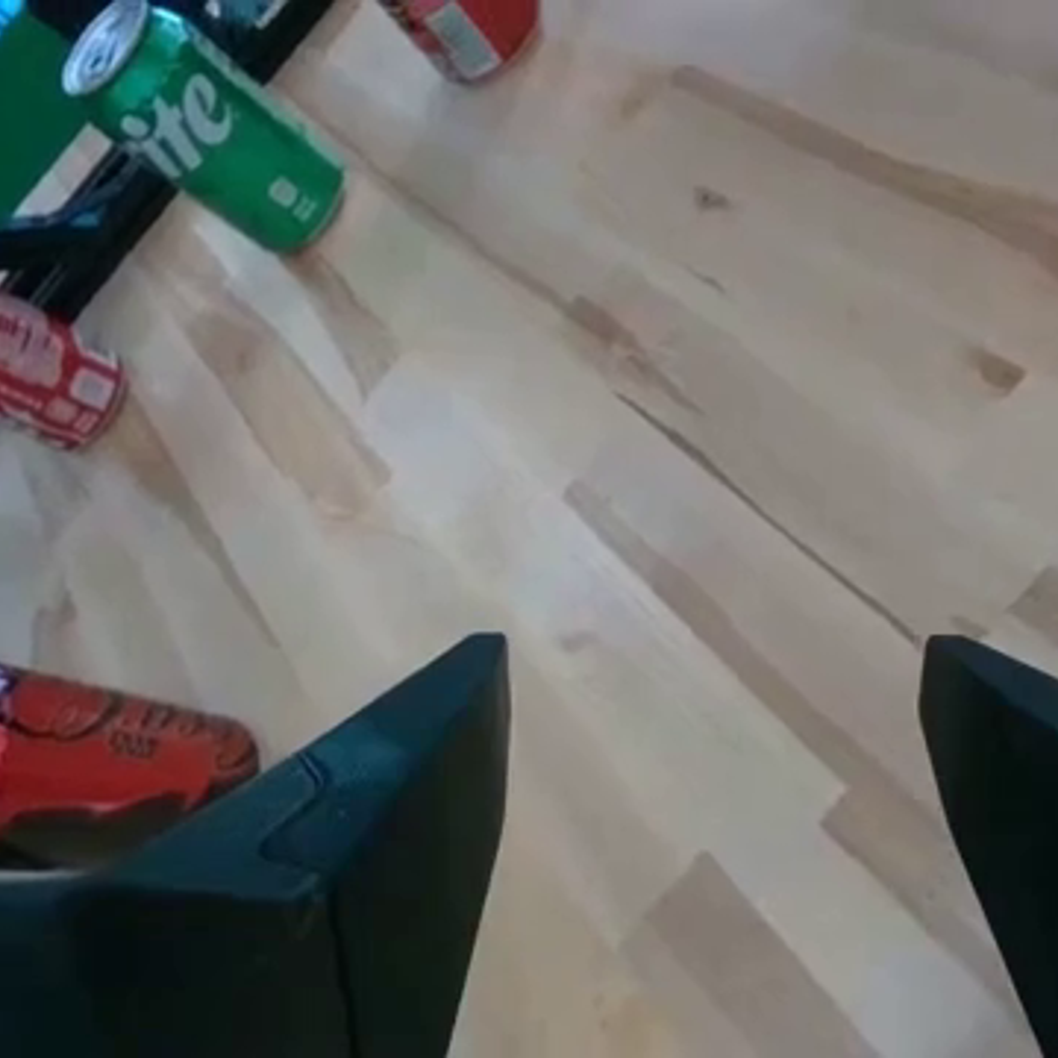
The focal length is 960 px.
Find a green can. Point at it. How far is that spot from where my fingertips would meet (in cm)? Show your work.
Where the fingertips would meet: at (747, 688), depth ≈ 10.9 cm
Green can: at (180, 107), depth ≈ 42.8 cm
Ahead = object depth − fingertip depth = 42.8 − 10.9 = 31.9 cm
Right of the fingertips ≈ -22.5 cm
Down from the fingertips ≈ -20.8 cm
Straight-line distance = √(ahead² + right² + down²) = √(31.9² + (-22.5)² + (-20.8)²) = 44.2 cm
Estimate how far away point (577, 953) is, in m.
0.296
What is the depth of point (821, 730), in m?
0.285
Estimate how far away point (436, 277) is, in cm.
45.0
